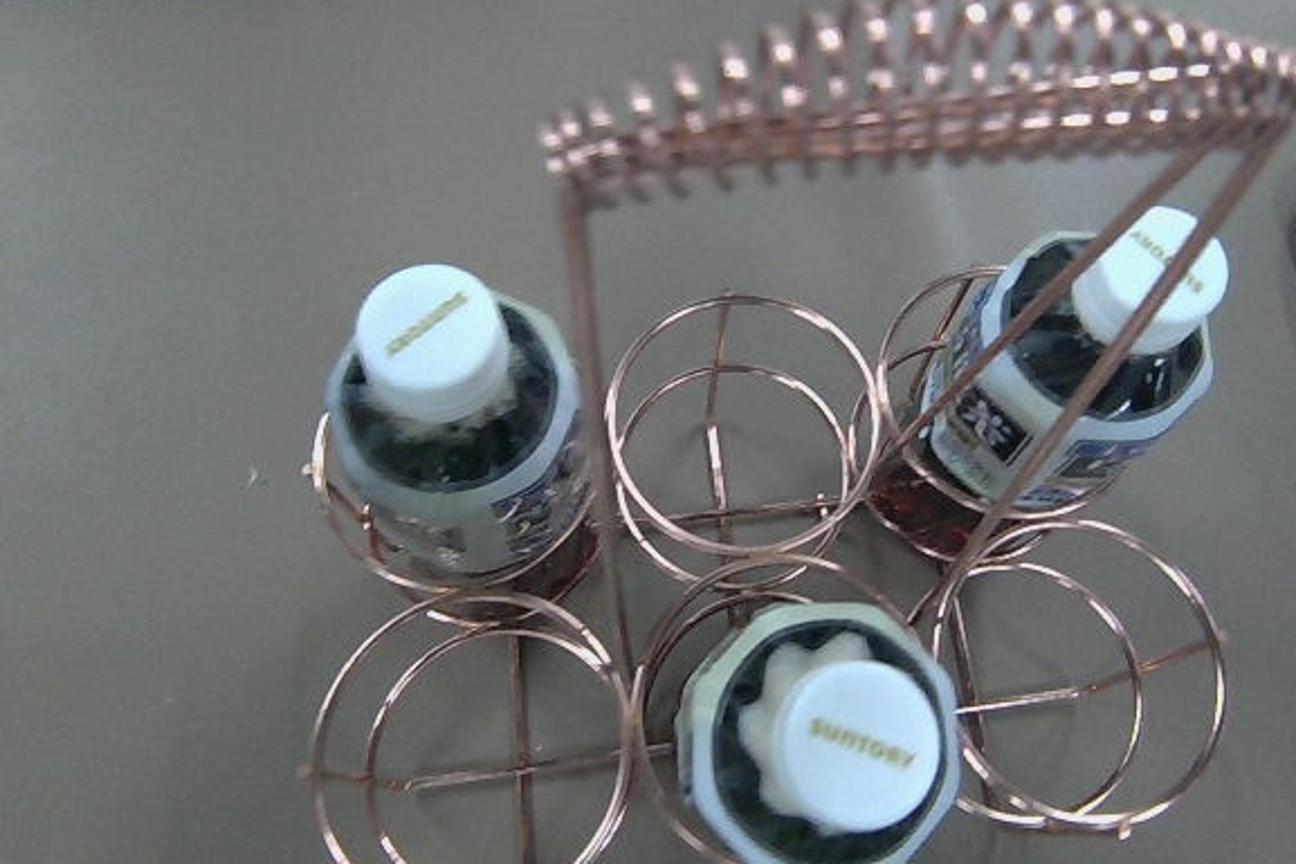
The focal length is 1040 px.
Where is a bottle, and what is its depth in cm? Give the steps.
Location: (452, 393)
Edge pixels: (330, 444), (578, 420)
Size in the image = √((578 - 330)² + (444 - 420)²) = 249 px
Actual size ≈ 5.9 cm
Depth = focal length × actual size / size in the image = 1040 × 5.9 / 249 = 24.6 cm
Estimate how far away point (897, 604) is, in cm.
42.1
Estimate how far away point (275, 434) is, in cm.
43.4
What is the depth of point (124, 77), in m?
0.50
